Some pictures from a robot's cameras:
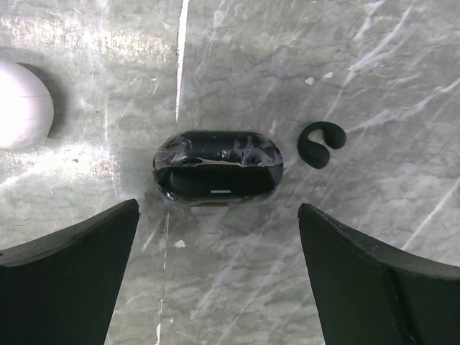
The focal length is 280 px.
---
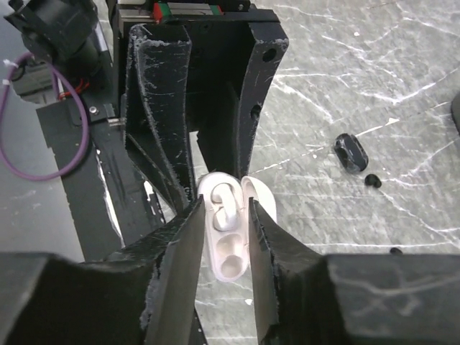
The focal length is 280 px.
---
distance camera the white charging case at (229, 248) Roughly 0.163 meters
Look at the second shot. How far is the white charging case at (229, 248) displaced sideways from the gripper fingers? Right: 0.002 meters
